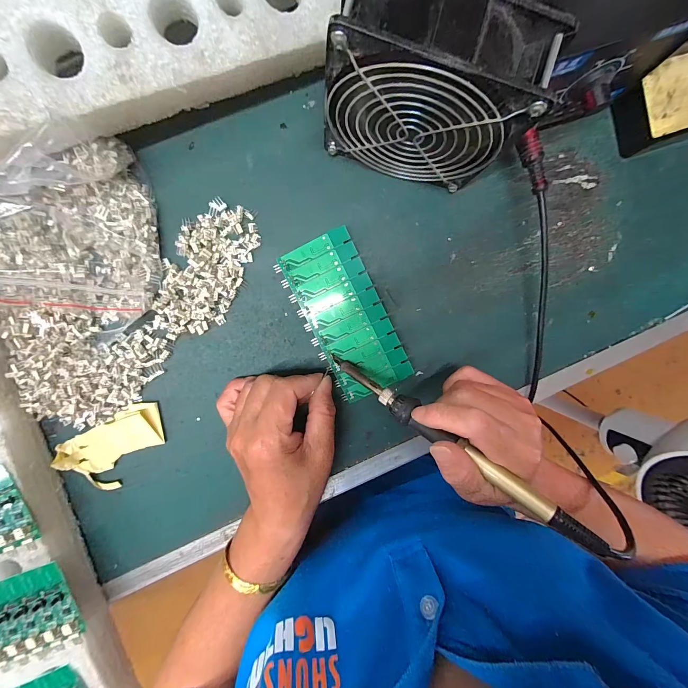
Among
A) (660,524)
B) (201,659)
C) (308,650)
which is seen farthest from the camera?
(660,524)

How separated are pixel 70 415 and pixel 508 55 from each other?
1.259 feet

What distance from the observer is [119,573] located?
11.23 inches

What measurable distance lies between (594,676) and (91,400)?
1.174 ft

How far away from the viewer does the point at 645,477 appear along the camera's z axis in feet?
1.483

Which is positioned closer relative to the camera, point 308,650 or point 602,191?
point 308,650

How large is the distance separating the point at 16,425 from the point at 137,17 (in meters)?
0.293

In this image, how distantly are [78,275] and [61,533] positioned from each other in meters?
0.210

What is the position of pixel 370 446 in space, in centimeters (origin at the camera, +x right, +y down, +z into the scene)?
(2.5, 9.5, 29.4)

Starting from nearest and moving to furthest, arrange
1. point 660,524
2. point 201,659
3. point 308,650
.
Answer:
point 308,650, point 201,659, point 660,524

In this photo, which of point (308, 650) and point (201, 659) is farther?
point (201, 659)

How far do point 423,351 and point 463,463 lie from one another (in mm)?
114

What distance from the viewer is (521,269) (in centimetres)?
28.7

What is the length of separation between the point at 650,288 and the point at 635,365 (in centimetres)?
114.4

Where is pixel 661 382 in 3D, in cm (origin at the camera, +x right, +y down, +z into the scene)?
(117.0, 14.1, 116.4)

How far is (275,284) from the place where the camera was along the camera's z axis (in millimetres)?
271

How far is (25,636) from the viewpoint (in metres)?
0.243

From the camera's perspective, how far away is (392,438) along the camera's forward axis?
0.962 ft

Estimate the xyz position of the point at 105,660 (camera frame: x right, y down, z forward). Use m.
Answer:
(-0.202, 0.268, 0.267)

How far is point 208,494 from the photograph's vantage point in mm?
288

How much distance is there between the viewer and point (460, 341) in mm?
290

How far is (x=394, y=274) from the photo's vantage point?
27.9 centimetres

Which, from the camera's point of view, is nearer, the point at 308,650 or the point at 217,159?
the point at 308,650
